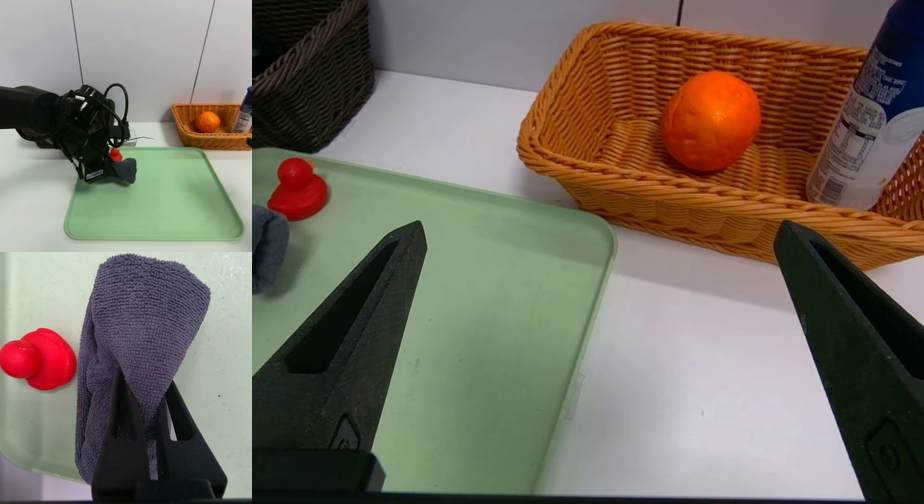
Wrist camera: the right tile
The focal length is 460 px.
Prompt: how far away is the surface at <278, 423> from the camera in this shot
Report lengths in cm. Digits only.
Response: 6.0

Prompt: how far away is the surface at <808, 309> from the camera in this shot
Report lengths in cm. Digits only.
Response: 10.2

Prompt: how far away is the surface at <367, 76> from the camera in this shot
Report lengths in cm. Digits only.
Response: 47.5

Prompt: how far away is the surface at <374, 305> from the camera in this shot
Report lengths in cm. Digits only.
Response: 8.3

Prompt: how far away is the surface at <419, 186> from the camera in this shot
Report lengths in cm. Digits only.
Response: 39.6

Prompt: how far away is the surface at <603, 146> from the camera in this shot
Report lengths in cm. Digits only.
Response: 41.7

